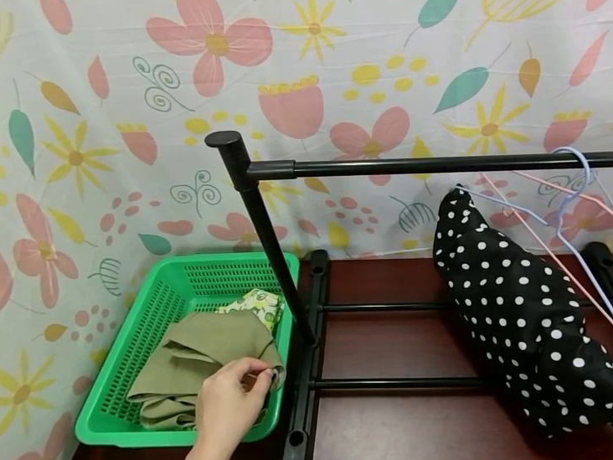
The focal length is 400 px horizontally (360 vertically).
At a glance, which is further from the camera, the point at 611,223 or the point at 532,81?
the point at 611,223

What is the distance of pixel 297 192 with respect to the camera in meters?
0.69

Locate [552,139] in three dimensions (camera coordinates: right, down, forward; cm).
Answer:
(35.6, -14.7, 54.1)

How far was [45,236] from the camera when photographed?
1.893 ft

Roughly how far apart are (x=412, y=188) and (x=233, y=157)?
15.06 inches

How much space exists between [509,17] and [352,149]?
10.59 inches

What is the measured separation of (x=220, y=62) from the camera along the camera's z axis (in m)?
0.56

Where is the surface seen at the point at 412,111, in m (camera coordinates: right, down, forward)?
(0.150, -0.187, 0.560)

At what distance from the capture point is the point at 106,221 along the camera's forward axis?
2.436ft

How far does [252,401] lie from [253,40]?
476mm

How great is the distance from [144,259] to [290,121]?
474 millimetres

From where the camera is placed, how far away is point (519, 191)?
2.103 ft

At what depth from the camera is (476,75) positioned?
1.642ft

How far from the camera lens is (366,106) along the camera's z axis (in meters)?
0.56

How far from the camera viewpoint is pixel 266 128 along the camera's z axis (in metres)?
0.60

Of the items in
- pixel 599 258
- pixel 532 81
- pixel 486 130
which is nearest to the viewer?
pixel 532 81

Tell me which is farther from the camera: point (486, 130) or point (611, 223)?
point (611, 223)

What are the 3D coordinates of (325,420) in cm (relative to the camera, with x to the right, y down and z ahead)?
(2.8, 32.6, 59.6)

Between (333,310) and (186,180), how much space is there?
0.36m

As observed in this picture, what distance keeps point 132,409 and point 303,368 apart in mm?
262

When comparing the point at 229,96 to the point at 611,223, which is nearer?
the point at 229,96

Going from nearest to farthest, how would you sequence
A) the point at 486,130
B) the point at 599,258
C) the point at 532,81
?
the point at 532,81 < the point at 486,130 < the point at 599,258

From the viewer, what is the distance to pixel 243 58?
53.7cm
